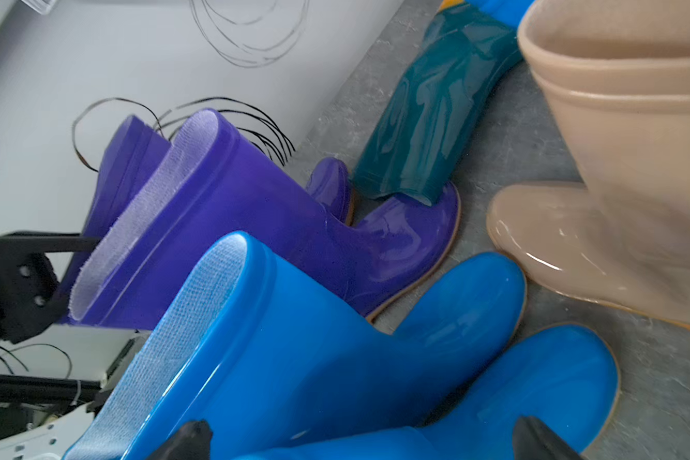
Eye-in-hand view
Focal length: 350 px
Q: Within the frame, could more equal-width items be lined up side by side to the right of the glossy purple rubber boot located at (215, 190) than to its left?
A: yes
Q: Which is safer from a crop that removes the top part of the photo, the blue boot located at (260, 358) or the glossy purple rubber boot located at (215, 190)?
A: the blue boot
Q: If y counts upward from the bottom of the image, does min(y of the blue boot located at (260, 358), y of the glossy purple rubber boot located at (215, 190)) equal the y of the blue boot located at (260, 358)?
A: yes
Q: To keep a napkin apart from the glossy purple rubber boot located at (215, 190), which side of the photo, left or right, should it be placed on?
A: right
